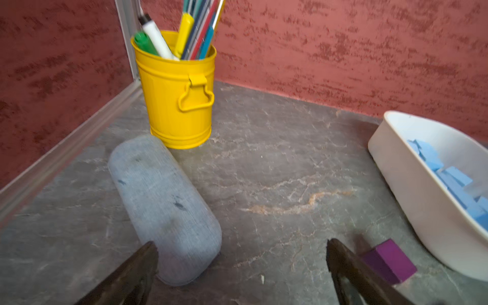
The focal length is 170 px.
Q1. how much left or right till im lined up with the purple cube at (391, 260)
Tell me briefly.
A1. Something like 5.6 inches right.

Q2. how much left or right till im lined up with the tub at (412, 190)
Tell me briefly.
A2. Something like 8.9 inches right.

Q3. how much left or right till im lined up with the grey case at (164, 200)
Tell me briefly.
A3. Something like 2.8 inches left.

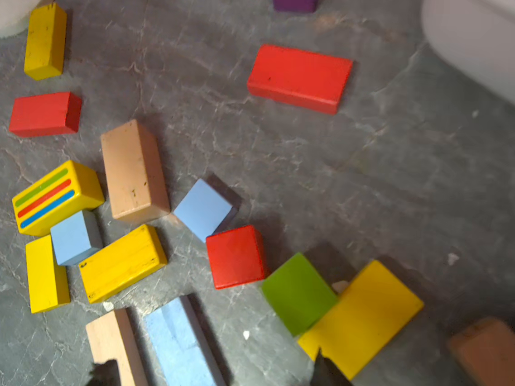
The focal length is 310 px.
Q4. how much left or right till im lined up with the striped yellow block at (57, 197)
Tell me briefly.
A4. Something like 4.4 inches left.

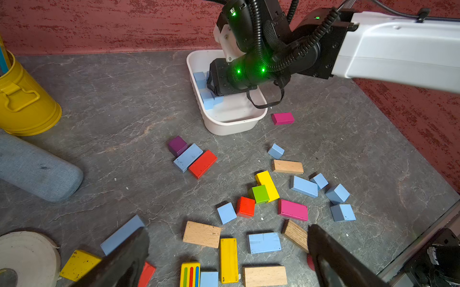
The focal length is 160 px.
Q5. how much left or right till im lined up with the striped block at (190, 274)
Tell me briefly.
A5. Something like 2.2 inches left.

